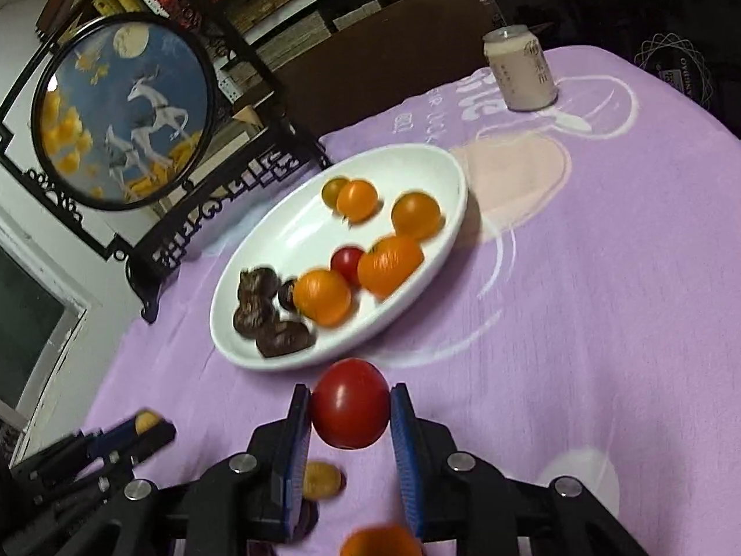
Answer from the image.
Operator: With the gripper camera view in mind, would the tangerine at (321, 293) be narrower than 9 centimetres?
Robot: Yep
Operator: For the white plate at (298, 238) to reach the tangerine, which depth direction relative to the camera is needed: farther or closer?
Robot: Closer
